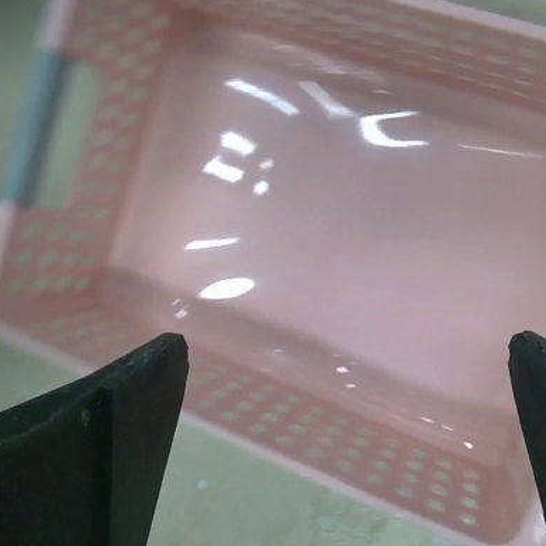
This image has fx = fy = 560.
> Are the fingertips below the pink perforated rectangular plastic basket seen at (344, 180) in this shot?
Yes.
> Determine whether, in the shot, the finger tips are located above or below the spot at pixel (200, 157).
Below.
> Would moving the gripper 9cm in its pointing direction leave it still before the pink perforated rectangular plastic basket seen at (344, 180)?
Yes.
